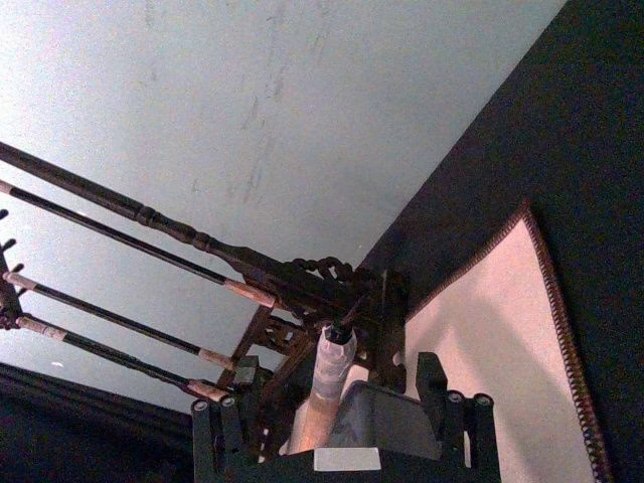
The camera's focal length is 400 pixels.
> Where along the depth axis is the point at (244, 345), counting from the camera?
0.358 metres.
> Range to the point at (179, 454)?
0.995 metres.
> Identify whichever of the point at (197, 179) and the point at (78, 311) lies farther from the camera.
The point at (78, 311).
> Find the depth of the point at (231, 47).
0.339 metres.
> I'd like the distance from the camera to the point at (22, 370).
0.990 metres.
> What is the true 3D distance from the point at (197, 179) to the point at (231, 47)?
0.162 metres.
